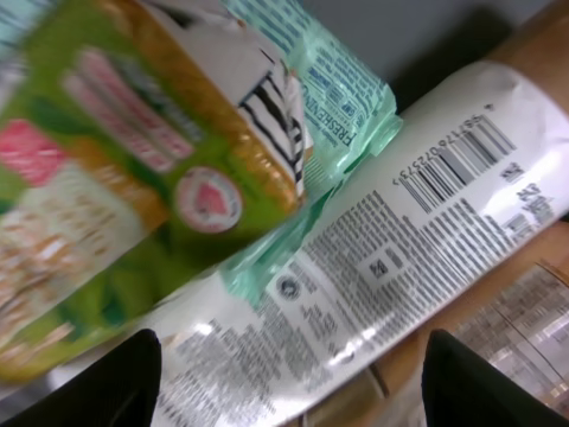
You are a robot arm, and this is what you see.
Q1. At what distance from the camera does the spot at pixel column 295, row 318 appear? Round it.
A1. 0.12 m

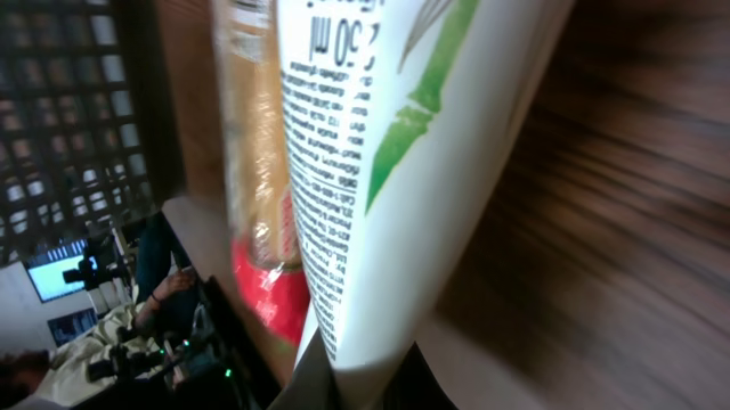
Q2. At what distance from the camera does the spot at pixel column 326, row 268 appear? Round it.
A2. 0.08 m

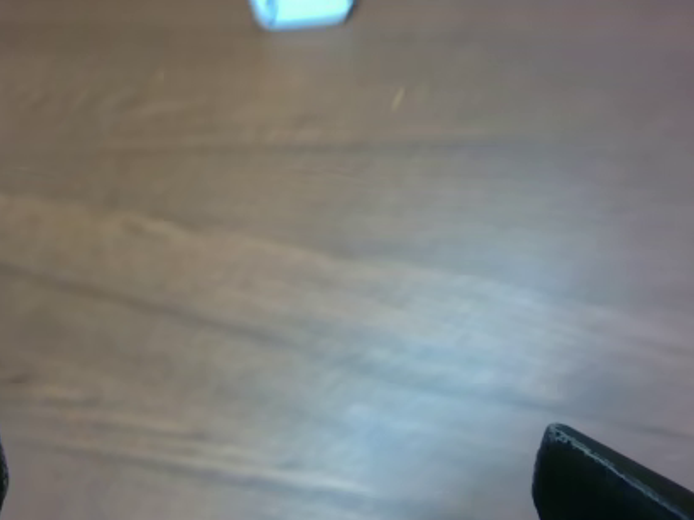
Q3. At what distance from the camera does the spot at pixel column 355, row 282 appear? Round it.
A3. 0.44 m

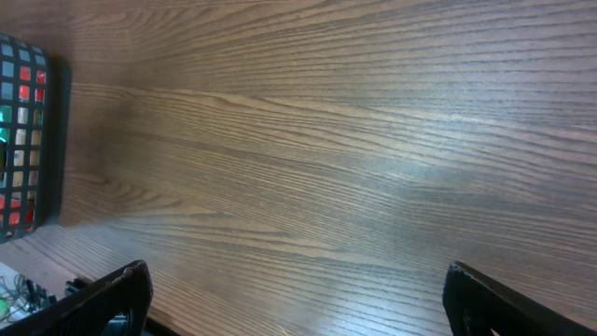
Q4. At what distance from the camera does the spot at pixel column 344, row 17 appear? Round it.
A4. 0.34 m

